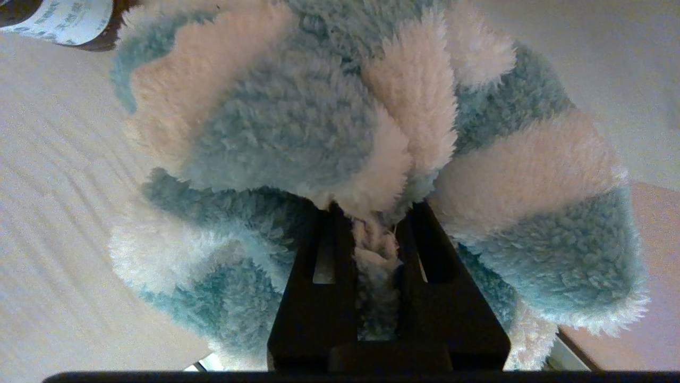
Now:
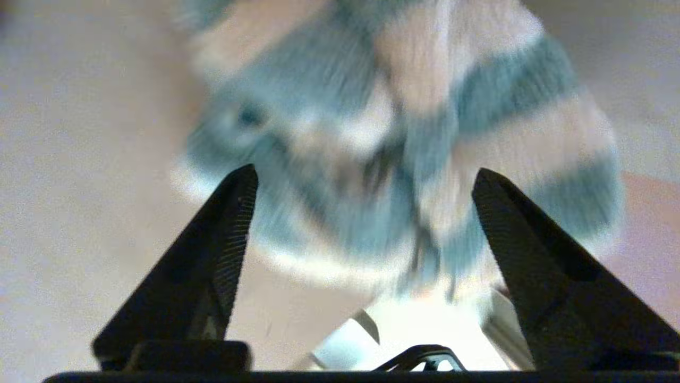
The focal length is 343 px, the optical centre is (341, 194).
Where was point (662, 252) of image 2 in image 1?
[654, 263]
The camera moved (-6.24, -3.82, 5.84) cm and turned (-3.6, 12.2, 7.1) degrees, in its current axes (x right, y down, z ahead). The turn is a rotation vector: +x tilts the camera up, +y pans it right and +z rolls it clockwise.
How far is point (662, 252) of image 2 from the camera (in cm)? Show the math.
In image 1: (654, 263)
Lens distortion: small
Corrected for the turn = (654, 263) rotated by (3.6, -12.2, -7.1) degrees = (543, 203)
Shift in x = 543 - 662 = -119 px
Pixels from centre = 543 - 341 = 202 px
Depth = (focal length · move right - pixels from centre · move ahead) / shift = (343 · (-6.24) - 202 · 5.84) / (-119) = (-2140.32 - 1179.68) / (-119) = -3320 / (-119) = 27.9 cm
